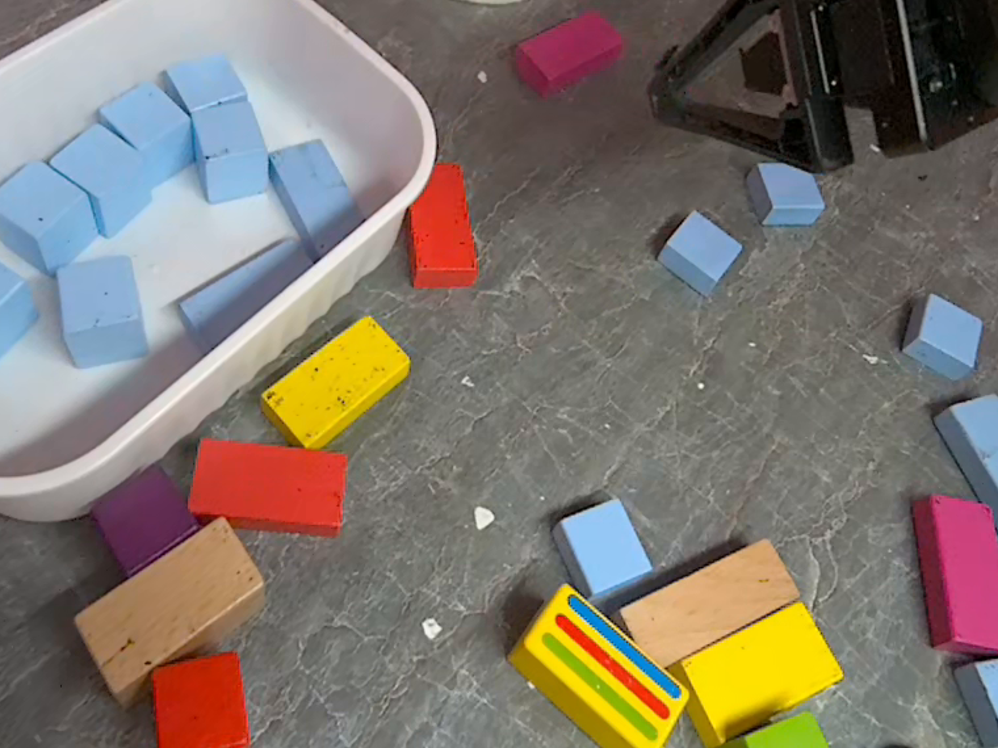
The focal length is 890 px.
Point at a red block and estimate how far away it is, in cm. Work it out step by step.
Location: (261, 484)
Edges: (193, 481), (342, 496)
Apparent size = sqrt((342 - 193)^2 + (496 - 481)^2) = 150 px
Actual size: about 5.9 cm
Depth = focal length * actual size / apparent size = 890 * 5.9 / 150 = 35.0 cm
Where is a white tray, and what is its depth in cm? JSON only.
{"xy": [33, 436], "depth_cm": 36.0}
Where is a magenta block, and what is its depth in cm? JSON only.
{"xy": [952, 528], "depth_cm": 38.2}
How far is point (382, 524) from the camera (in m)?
0.366
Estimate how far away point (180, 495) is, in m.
0.331
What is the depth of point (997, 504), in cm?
40.1
